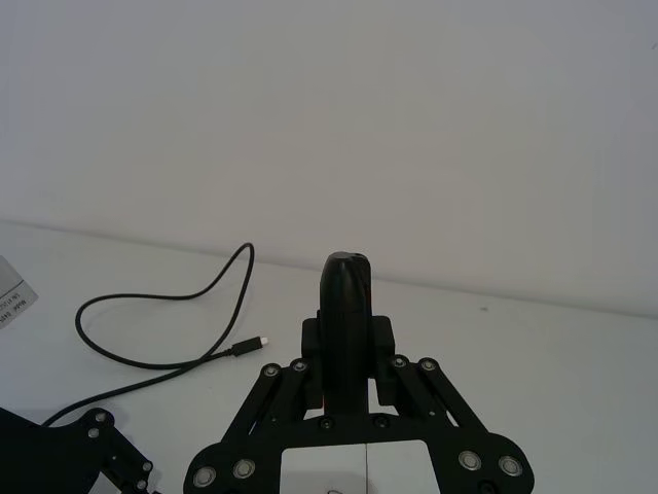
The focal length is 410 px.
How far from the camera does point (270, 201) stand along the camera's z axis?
55.4 cm

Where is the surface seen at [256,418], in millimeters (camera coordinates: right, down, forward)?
(-24, 55, 130)

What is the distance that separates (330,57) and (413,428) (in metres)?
0.442

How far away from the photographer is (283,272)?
1.789 feet

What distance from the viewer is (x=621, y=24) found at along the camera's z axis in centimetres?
41.7

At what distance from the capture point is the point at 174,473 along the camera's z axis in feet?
0.977

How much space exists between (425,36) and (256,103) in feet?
0.691

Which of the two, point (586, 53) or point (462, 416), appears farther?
point (586, 53)

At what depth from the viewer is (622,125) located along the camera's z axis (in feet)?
1.503

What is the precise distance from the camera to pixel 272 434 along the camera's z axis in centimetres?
11.2

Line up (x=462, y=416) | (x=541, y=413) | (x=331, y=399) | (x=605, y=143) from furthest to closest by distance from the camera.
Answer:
(x=605, y=143) > (x=541, y=413) > (x=331, y=399) > (x=462, y=416)

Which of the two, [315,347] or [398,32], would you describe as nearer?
[315,347]

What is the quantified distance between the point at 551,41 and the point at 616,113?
4.48 inches

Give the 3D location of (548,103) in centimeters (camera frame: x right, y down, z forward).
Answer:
(24.8, -16.4, 45.7)

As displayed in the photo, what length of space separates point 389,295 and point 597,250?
283 mm

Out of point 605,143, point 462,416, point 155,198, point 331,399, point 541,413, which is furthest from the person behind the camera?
point 155,198

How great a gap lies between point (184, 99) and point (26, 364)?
34.1cm

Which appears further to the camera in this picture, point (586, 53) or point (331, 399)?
point (586, 53)

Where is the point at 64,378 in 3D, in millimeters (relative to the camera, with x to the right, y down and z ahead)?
(-248, 122, 373)

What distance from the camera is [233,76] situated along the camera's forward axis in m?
0.486

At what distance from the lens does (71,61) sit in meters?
0.502

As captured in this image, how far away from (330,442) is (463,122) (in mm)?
448

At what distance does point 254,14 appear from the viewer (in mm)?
451
